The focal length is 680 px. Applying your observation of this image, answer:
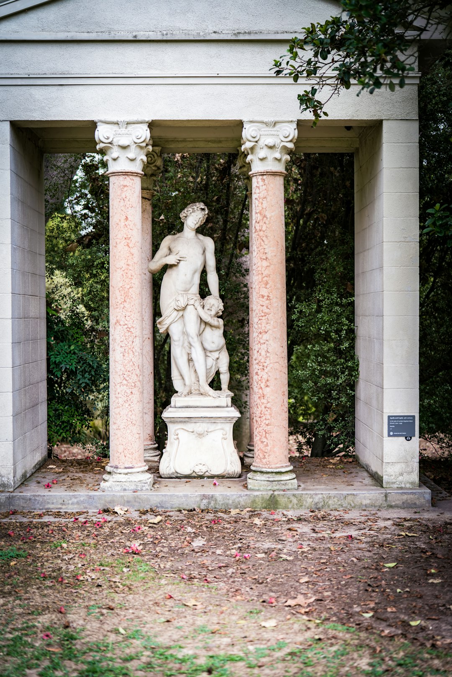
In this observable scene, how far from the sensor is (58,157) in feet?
44.4

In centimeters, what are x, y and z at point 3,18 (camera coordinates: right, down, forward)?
(-273, -392, 827)

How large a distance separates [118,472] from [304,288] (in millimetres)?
6342

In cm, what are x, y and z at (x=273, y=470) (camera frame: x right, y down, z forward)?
(59, 167, 851)

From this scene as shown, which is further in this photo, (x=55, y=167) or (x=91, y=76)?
(x=55, y=167)

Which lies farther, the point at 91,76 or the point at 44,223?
the point at 44,223

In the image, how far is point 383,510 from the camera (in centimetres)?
834

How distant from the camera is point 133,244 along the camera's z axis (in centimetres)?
852

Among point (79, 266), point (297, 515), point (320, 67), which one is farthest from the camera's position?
point (79, 266)

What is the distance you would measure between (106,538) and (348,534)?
2.64m

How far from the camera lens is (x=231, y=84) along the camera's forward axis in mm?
8414

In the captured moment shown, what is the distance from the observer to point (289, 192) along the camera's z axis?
14172mm

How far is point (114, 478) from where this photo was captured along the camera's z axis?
28.0ft

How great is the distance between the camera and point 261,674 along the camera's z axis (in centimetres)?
441

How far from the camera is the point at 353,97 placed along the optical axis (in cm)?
848

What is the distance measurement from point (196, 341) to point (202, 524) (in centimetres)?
275

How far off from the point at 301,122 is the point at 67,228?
646cm

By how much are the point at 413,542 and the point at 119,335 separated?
4197mm

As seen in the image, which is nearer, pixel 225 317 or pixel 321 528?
pixel 321 528

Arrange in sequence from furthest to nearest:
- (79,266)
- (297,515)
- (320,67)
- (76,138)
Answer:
(79,266)
(76,138)
(297,515)
(320,67)

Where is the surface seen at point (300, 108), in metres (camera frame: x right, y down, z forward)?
(0.93, -2.87, 8.45)

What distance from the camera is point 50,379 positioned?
10859 mm

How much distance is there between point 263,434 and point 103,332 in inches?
210
